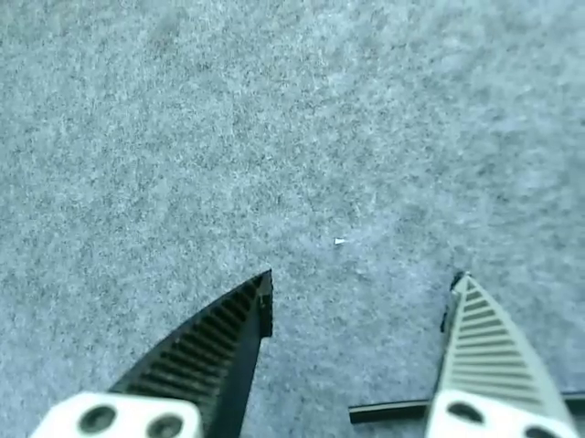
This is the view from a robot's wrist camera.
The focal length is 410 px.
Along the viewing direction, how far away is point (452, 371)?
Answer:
It's roughly 3 inches from the lens.
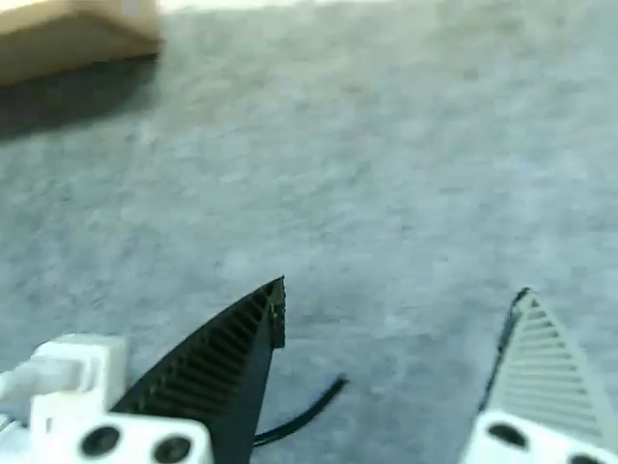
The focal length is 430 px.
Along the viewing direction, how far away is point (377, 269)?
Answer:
It's roughly 7 inches from the lens.
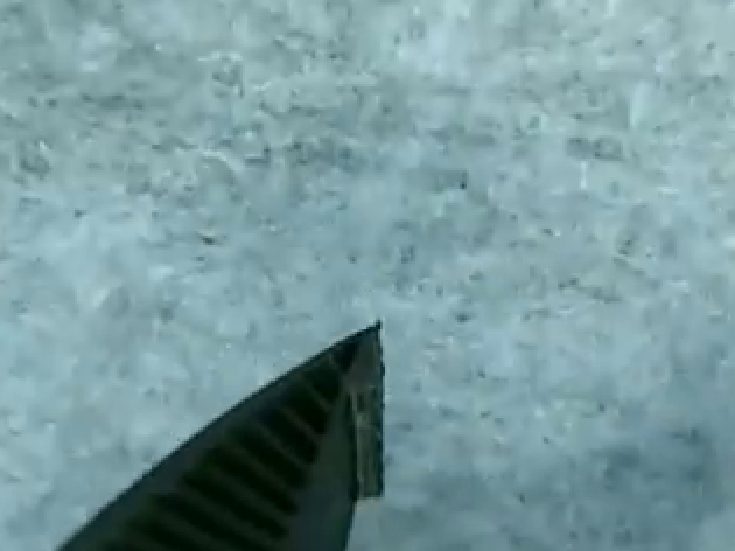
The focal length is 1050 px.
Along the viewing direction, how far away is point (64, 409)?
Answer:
It's roughly 6 inches from the lens.
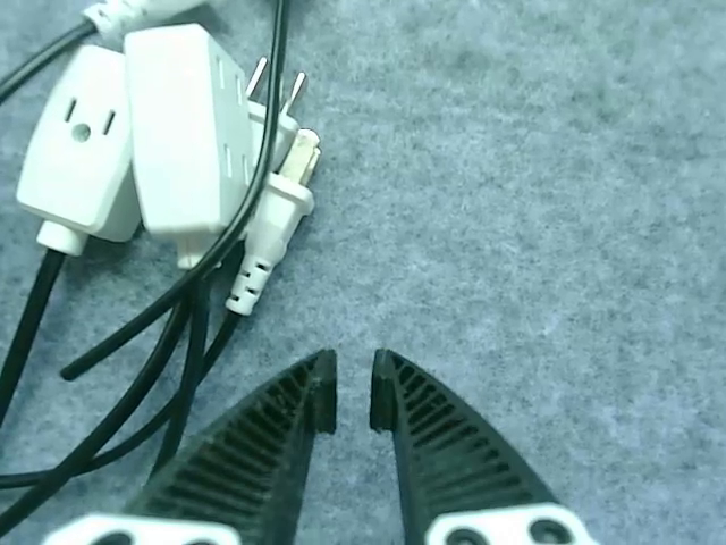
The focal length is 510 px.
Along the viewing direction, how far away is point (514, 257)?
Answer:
It's roughly 6 inches from the lens.
